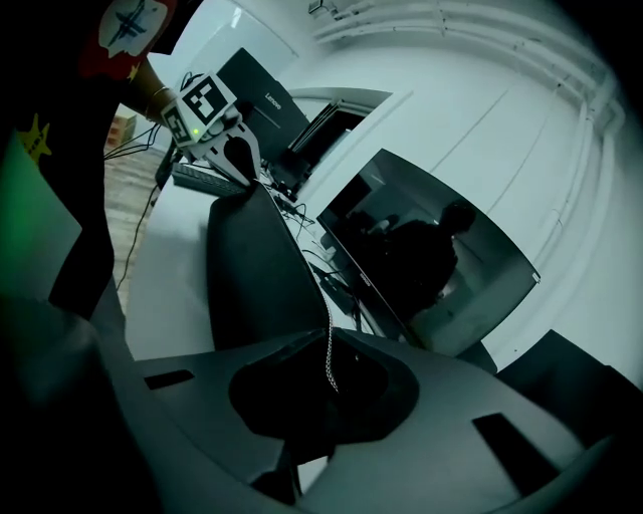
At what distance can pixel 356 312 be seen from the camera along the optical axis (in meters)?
0.45

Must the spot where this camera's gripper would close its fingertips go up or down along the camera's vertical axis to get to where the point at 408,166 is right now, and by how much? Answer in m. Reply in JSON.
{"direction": "up", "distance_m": 0.335}

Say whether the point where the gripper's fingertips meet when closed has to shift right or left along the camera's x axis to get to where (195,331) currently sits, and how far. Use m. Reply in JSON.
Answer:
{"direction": "left", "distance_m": 0.168}

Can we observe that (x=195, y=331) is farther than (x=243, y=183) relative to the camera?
No

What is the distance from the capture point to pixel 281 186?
82.3cm

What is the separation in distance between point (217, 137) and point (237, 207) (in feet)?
0.40

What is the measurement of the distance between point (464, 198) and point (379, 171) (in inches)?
11.00

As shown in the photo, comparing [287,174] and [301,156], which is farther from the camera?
[301,156]

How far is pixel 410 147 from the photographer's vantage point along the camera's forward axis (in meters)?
0.62

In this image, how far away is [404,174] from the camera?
1.347 ft

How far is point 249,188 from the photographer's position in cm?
24.4

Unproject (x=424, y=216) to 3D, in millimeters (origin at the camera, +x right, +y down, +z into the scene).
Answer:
(263, -106, 364)

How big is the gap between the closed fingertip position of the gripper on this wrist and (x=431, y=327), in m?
0.35

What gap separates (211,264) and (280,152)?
2.699 ft

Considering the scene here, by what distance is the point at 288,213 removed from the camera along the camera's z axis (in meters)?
0.72

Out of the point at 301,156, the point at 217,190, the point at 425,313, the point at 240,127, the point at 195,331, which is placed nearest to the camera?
the point at 195,331

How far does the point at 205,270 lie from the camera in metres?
0.23

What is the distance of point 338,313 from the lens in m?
0.42

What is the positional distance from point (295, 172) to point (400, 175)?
680mm

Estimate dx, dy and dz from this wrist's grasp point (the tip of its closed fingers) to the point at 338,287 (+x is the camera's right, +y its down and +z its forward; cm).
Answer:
(4.0, 4.7, 35.8)

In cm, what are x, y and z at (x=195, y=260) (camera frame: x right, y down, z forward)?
(-23.6, 0.9, 22.1)

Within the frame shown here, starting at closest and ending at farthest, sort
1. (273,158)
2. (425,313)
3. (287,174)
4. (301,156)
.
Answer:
(425,313) → (273,158) → (287,174) → (301,156)

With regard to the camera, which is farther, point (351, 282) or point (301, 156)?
point (301, 156)

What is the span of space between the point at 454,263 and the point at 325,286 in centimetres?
35.6

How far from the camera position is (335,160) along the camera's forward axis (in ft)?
2.75

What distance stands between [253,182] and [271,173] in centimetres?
95.0

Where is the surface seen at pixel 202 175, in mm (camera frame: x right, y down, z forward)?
(-398, -257, 369)
